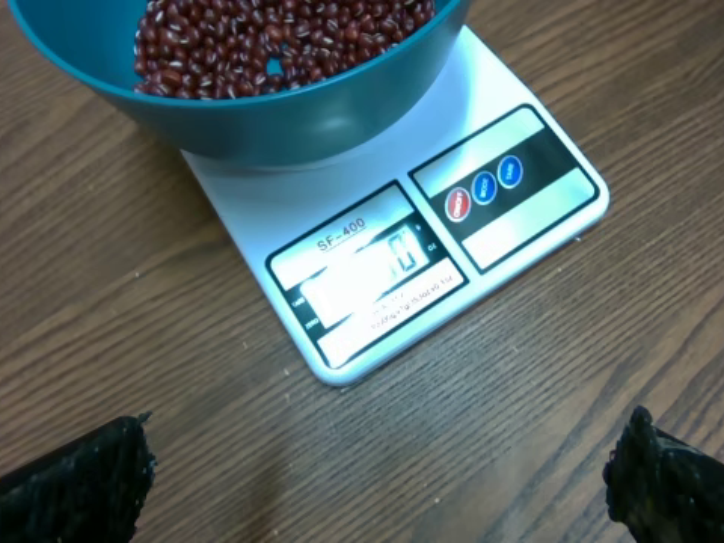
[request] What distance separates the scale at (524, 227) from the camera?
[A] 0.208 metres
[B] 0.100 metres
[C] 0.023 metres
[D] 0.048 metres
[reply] A
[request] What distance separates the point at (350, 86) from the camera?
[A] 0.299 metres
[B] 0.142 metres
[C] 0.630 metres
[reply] B
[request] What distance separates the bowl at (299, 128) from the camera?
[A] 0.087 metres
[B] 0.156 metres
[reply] B
